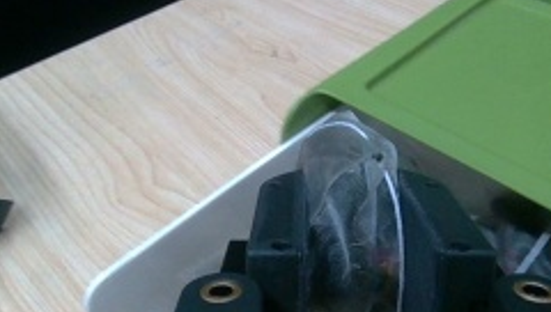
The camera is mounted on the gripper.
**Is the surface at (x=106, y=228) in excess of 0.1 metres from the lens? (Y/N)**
Y

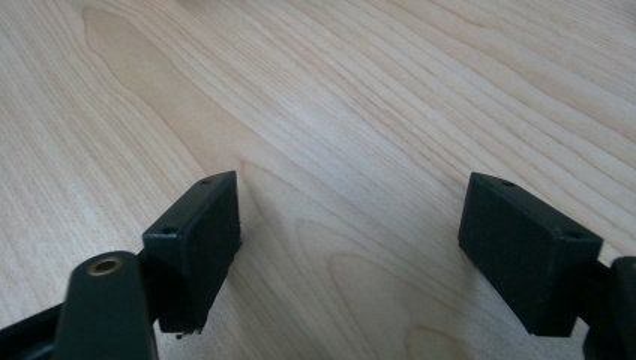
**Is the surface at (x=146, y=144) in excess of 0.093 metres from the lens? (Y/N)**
Y

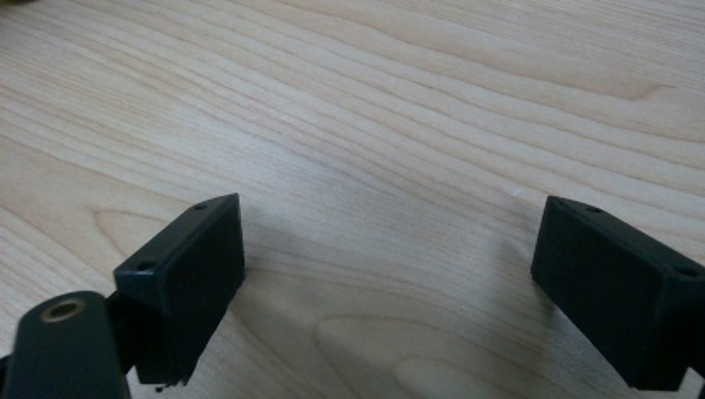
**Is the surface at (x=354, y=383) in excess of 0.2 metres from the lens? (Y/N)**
N

